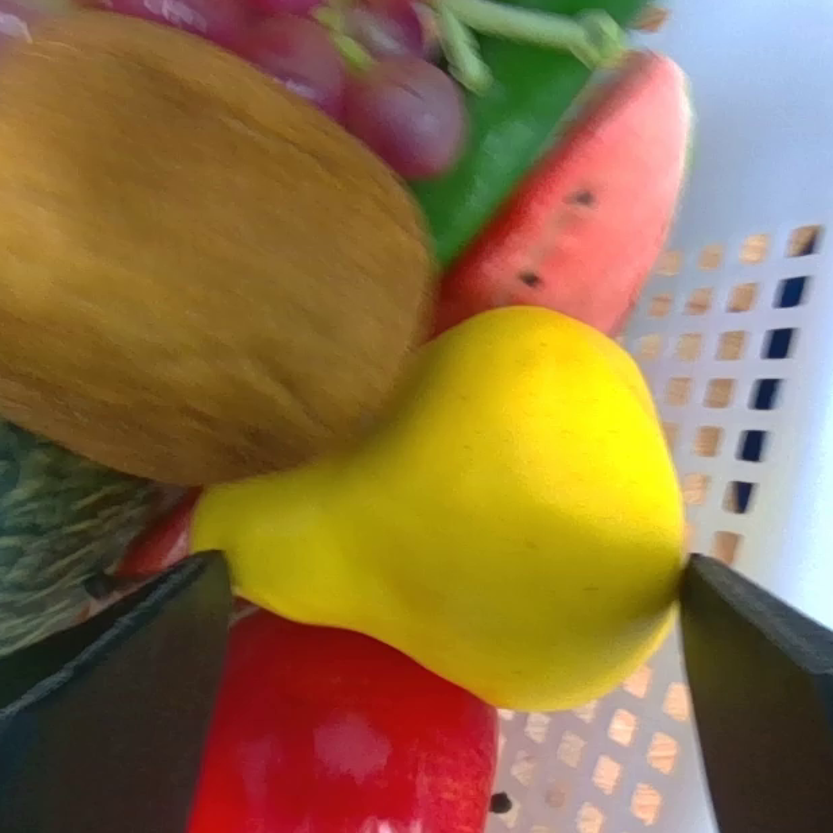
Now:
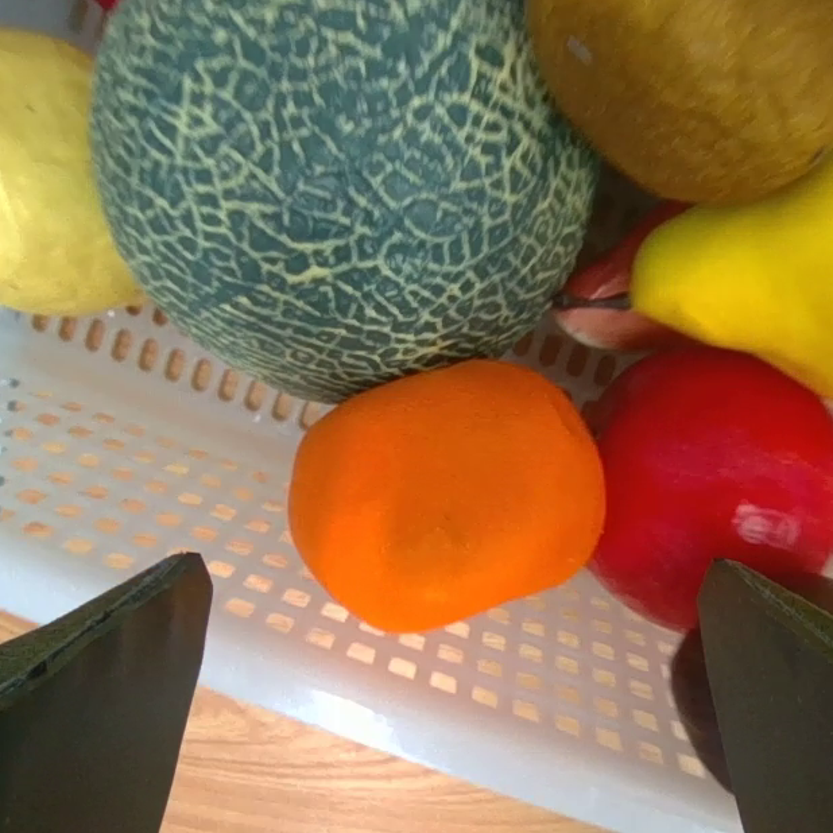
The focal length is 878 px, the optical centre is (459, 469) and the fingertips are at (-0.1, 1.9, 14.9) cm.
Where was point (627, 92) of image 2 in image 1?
[33, 391]
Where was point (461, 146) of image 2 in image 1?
out of view
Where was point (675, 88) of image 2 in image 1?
[103, 380]
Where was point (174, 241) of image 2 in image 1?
out of view
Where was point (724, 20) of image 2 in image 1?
[148, 285]
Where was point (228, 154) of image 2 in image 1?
out of view
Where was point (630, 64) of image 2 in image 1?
[15, 359]
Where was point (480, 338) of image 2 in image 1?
out of view
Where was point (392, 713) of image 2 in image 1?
out of view
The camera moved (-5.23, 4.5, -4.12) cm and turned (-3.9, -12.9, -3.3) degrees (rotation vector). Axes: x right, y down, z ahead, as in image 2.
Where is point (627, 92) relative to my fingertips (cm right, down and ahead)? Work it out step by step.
Same point in image 1: (33, 391)
Lens distortion: small
Corrected for the turn = (33, 391) rotated by (3.9, 12.9, 3.3) degrees = (260, 321)
Parallax in x = 260 - 627 = -367 px
Pixels from centre = 260 - 459 = -199 px
Depth = (focal length * move right - pixels from centre * move ahead) / parallax = (878 * (-5.23) - (-199) * (-4.12)) / (-367) = (-4591.94 - 819.88) / (-367) = -5411.82 / (-367) = 14.7 cm
Right of the camera = (x - centre x) * depth / focal length = (627 - 459) * 14.7 / 878 = 2.8 cm
Down from the camera = (y - centre y) * depth / focal length = (92 - 469) * 14.7 / 878 = -6.3 cm
From the fingertips = (right, down, depth) - fingertips = (2.8, -6.3, 14.7) - (-0.1, 1.9, 14.9) = (2.9, -8.2, -0.2) cm
Would closing now pinch that exact spot? no
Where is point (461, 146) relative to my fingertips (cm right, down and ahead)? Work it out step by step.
Same point in image 1: out of view, so can't triangulate
Depth ≈ 15.3 cm
Right of the camera = (x - centre x) * depth / focal length = (461 - 459) * 15.3 / 878 = 0.0 cm
Down from the camera = (y - centre y) * depth / focal length = (146 - 469) * 15.3 / 878 = -5.6 cm
From the fingertips = (right, down, depth) - fingertips = (0.0, -5.6, 15.3) - (-0.1, 1.9, 14.9) = (0.1, -7.5, 0.4) cm
Would closing now pinch that exact spot? no
